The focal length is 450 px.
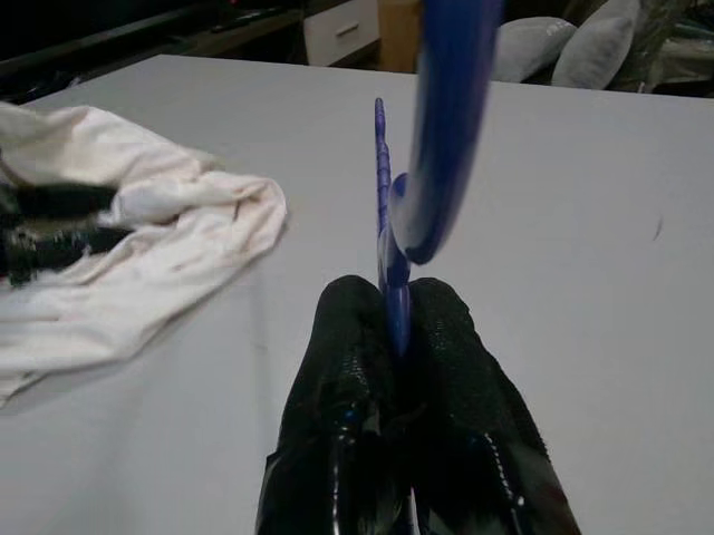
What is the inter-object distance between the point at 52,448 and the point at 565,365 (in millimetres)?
262

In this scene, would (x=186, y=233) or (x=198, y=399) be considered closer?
(x=198, y=399)

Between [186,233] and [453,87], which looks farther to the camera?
[186,233]

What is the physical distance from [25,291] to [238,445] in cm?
20.2

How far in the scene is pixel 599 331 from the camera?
0.243 m

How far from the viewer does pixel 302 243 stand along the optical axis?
1.102 ft

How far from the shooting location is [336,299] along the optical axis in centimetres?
8.0

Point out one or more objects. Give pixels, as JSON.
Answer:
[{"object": "blue wire", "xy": [385, 190]}]

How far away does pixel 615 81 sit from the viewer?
1.012m

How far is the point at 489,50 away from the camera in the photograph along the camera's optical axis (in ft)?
0.213

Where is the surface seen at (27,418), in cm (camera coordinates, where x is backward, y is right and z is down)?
(-24.3, -17.8, 8.3)

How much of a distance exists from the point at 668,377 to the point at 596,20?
1.050 m

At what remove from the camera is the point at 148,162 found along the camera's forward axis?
0.385m

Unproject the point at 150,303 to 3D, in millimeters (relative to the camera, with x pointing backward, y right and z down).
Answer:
(-294, -135, 25)

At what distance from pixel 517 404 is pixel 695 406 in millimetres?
198

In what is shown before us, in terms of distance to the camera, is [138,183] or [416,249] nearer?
[416,249]

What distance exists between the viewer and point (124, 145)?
38.0 centimetres

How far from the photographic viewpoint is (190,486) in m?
0.203
